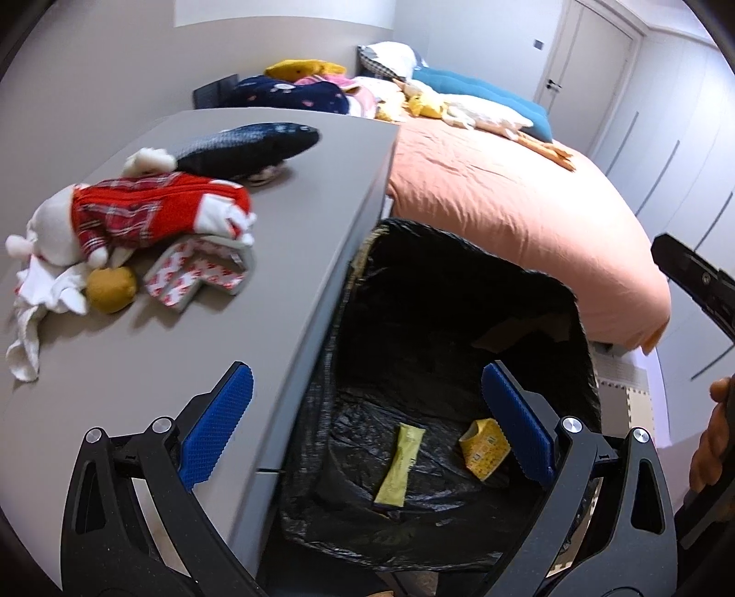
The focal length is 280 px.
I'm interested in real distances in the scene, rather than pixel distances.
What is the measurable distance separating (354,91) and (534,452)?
1030 millimetres

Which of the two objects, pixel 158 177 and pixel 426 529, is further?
pixel 426 529

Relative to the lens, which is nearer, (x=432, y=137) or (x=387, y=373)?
(x=387, y=373)

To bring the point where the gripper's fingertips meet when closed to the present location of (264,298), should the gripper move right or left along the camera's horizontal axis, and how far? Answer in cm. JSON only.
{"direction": "left", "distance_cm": 7.3}

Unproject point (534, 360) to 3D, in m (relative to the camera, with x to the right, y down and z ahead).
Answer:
(0.276, 0.115, 0.409)

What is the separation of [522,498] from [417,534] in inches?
7.04

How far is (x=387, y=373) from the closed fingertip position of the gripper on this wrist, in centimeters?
33.0

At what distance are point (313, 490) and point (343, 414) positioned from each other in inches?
9.01

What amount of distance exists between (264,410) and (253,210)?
0.596 feet

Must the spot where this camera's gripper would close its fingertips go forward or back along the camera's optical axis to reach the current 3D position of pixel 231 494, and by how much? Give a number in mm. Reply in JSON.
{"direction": "back", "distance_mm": 19}

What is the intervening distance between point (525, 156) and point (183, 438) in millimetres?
1615

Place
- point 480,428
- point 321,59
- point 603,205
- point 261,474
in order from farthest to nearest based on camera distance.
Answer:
1. point 603,205
2. point 321,59
3. point 480,428
4. point 261,474

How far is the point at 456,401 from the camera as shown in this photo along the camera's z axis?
448mm

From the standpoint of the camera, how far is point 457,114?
1.291m

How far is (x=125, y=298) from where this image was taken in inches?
6.17

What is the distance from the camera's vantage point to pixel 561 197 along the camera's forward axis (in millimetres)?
998

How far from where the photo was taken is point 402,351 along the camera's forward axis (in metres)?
0.451

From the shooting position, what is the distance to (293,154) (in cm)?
26.1

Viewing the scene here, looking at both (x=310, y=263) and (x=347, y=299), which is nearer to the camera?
(x=310, y=263)

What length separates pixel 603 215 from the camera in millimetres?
996

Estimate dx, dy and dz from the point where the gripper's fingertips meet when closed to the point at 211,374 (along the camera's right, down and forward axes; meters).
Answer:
(-0.098, 0.016, 0.020)

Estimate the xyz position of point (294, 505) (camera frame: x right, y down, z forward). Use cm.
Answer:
(-5.9, 16.7, 17.1)

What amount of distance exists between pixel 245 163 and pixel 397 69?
1764 mm

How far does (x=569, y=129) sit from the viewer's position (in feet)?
7.007

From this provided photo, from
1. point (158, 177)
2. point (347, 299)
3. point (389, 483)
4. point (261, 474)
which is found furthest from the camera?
point (389, 483)

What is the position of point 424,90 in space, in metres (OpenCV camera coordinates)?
(0.314, -1.161, 1.307)

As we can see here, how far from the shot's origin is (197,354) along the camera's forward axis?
0.156 metres
